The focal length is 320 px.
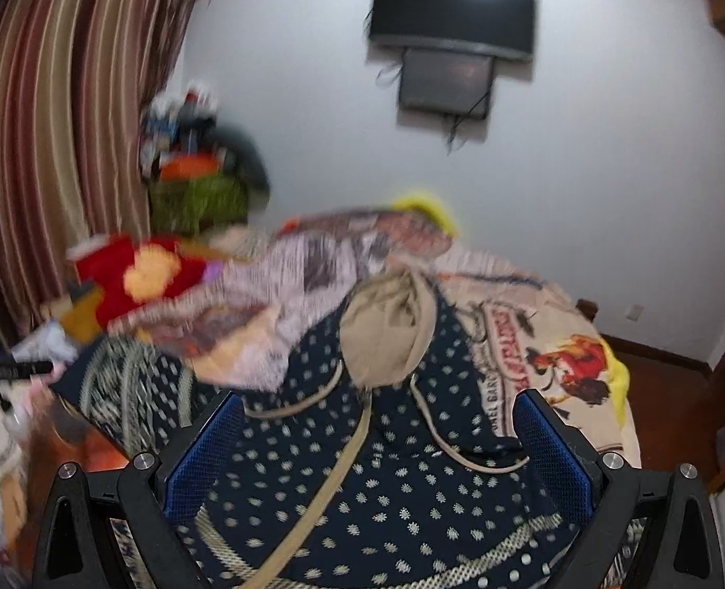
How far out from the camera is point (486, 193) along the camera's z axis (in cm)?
134.5

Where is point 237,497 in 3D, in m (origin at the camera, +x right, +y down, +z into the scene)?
(-0.123, 0.195, 0.248)

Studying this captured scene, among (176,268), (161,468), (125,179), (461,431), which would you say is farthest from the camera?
(125,179)

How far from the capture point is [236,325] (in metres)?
0.495

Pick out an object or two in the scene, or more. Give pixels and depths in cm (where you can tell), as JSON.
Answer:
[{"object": "wall-mounted television", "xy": [452, 13]}, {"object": "garment", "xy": [400, 493], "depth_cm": 26.0}, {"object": "hood", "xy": [389, 325], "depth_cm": 43.3}]

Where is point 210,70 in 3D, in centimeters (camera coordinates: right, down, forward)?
(-96.0, -138.2, 146.4)

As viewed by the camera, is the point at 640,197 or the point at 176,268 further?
the point at 640,197

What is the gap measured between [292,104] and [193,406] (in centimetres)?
158.2

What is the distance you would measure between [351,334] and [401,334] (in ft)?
0.255

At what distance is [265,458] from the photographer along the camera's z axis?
1.018 ft

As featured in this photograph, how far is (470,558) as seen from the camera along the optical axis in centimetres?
18.3

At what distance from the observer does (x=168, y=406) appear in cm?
34.0

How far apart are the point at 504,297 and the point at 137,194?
1.839 metres

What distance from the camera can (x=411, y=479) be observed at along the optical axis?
0.900 ft

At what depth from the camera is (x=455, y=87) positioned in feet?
3.619

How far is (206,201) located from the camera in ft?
4.731

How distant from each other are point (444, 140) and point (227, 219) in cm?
119.7
